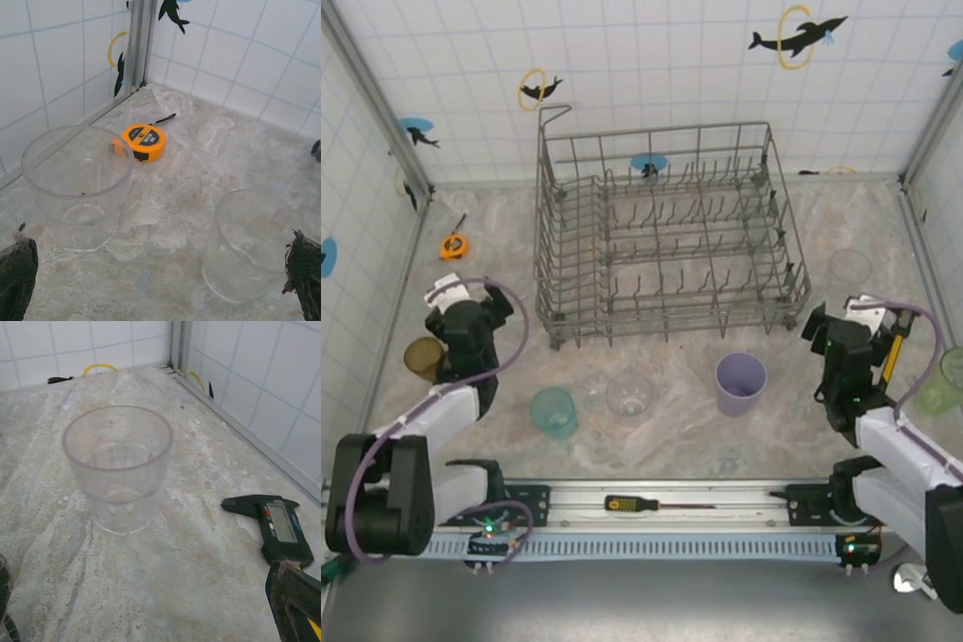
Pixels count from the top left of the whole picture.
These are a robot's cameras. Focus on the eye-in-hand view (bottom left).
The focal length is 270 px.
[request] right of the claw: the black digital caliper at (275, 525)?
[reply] yes
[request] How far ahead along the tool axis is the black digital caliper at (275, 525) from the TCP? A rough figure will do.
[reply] 12 cm
